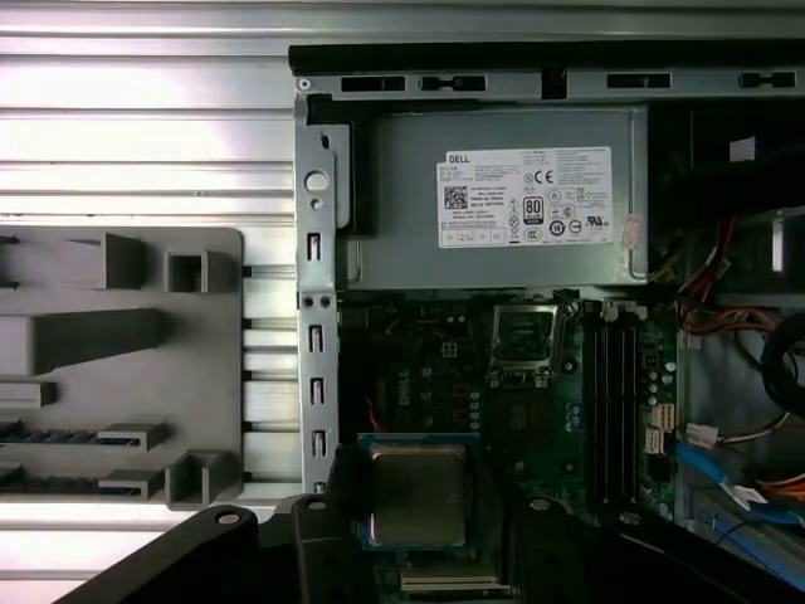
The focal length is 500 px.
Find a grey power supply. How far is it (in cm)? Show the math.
Position in the image: (502, 188)
Opposite edges: (382, 200), (646, 195)
Apparent size = √((646 − 382)² + (200 − 195)²) = 264 px
Real size ≈ 11.8 cm
Depth = focal length × real size ÷ apparent size = 500 × 11.8 ÷ 264 = 22.3 cm
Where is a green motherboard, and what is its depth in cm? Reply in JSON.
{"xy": [433, 379], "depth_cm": 36.6}
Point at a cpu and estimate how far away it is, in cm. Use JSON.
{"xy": [415, 492], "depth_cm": 15.3}
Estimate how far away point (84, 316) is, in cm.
28.5
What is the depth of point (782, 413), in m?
0.348
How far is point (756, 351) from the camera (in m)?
0.381
